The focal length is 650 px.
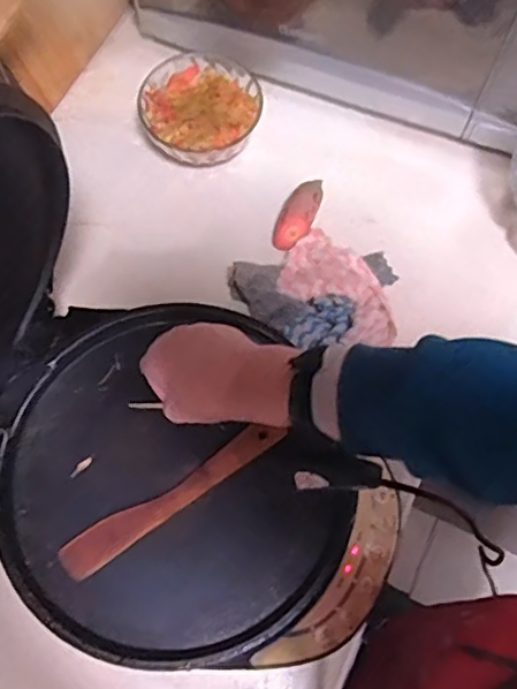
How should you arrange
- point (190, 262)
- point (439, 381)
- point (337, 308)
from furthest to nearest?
point (190, 262)
point (337, 308)
point (439, 381)

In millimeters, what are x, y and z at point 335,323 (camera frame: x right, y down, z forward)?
(72, -19, 606)

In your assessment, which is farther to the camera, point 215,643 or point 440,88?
point 440,88

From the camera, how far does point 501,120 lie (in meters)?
0.650

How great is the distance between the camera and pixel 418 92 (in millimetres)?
659

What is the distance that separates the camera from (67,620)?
48.5 centimetres

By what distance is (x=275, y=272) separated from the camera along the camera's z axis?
0.627 metres

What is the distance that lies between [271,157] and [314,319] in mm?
195

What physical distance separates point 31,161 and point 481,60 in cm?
41.4

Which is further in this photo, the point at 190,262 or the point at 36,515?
the point at 190,262

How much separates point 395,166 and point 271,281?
0.712 ft

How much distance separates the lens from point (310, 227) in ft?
2.125

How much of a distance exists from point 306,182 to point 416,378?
35.4 centimetres

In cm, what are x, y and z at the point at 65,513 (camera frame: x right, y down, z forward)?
(-15.2, 13.3, 51.6)

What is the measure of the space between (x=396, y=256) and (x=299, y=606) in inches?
13.82

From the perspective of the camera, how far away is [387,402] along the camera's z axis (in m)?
0.380

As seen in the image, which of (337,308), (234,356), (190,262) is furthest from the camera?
(190,262)

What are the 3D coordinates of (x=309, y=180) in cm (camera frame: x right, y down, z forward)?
(5.3, -16.9, 67.7)

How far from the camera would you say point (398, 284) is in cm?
65.5

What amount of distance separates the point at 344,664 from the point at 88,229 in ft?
1.562

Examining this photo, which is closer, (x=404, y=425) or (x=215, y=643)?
(x=404, y=425)

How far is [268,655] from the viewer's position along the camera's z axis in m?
0.479

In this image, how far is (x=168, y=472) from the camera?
52.9 cm
